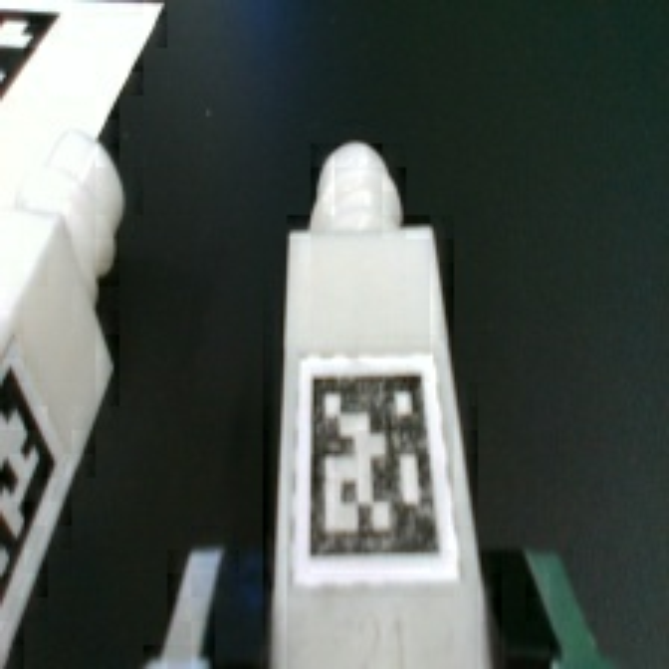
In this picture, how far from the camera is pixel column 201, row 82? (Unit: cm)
18.2 cm.
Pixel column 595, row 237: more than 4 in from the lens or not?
Yes.
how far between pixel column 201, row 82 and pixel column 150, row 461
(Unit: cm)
9.9 cm.
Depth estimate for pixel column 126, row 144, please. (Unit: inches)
6.5 in.
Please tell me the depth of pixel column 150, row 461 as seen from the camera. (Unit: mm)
113 mm.
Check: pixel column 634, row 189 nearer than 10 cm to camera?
No.
